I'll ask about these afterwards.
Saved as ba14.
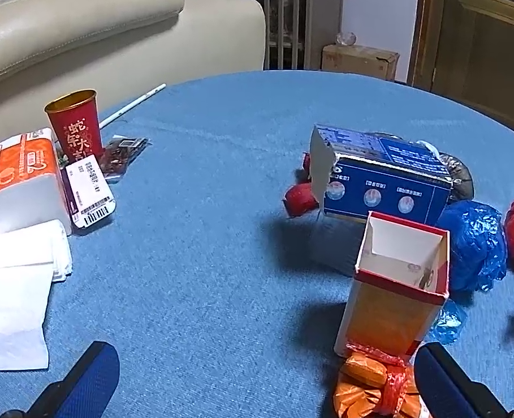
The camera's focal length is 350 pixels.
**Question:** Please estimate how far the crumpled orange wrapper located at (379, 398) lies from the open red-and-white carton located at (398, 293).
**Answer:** 6.2 cm.

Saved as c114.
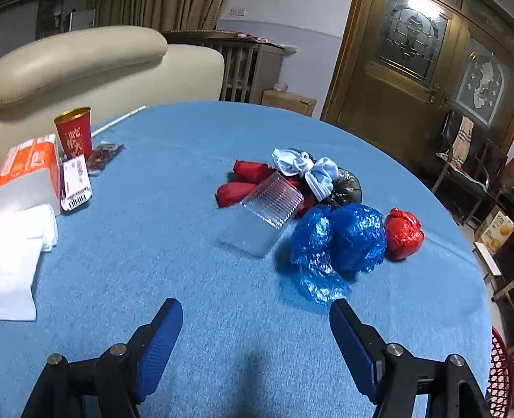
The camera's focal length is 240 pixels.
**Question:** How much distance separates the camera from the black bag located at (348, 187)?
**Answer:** 29.9 cm.

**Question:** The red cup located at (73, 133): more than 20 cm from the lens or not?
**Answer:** Yep.

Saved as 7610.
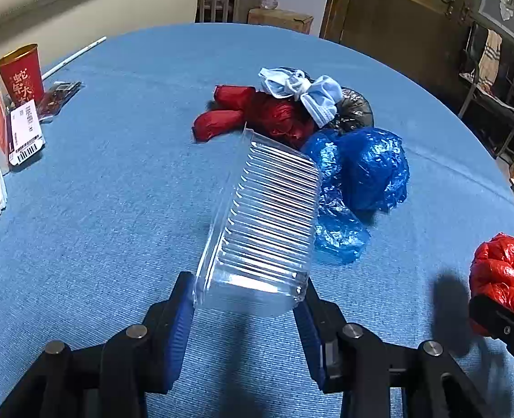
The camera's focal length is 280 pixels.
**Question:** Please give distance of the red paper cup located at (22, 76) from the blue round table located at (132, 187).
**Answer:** 25.9 cm.

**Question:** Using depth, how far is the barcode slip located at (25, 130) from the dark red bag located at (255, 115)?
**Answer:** 25.3 cm.

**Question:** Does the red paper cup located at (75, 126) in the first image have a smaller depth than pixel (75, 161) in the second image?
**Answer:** Nope.

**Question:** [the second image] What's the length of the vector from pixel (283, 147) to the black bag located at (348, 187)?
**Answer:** 18.9 cm.

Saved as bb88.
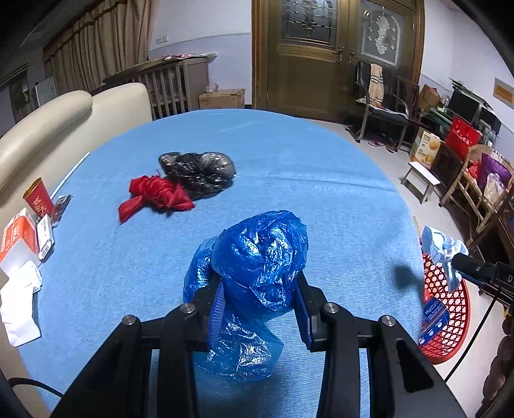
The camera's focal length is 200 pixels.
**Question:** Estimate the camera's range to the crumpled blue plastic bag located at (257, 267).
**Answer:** 9.9 cm.

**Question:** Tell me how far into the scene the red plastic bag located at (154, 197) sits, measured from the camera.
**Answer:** 25.0 cm.

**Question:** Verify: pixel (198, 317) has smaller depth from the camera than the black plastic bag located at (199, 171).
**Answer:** Yep.

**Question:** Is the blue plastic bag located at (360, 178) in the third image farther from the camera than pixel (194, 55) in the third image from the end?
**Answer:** Nope.

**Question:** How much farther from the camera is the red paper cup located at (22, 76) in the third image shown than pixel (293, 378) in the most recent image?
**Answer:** 10.9 cm.

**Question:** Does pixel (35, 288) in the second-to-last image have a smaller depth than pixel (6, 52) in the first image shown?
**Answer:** Yep.

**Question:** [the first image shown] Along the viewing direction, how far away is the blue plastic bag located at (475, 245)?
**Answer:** 20.1 cm.

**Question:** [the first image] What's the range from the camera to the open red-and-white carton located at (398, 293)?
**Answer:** 14.7 cm.

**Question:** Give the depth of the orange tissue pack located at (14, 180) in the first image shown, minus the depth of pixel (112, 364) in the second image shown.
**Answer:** 18.8 cm.

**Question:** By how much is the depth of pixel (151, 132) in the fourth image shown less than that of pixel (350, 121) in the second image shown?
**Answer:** 187.2 cm.

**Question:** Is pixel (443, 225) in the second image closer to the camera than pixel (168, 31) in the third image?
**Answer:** Yep.

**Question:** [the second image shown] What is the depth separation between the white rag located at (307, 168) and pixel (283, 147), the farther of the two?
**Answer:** 18.1 cm.

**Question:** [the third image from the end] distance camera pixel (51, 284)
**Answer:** 15.3 cm.

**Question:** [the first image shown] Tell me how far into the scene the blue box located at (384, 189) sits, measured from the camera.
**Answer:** 20.5 cm.

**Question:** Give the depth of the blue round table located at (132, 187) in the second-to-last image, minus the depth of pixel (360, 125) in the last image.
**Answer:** -187.9 cm.

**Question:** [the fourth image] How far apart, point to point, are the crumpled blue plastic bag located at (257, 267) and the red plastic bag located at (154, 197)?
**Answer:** 21.5 cm.

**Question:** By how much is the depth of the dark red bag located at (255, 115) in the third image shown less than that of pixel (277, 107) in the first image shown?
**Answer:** 27.7 cm.

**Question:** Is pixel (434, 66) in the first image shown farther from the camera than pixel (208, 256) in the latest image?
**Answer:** Yep.

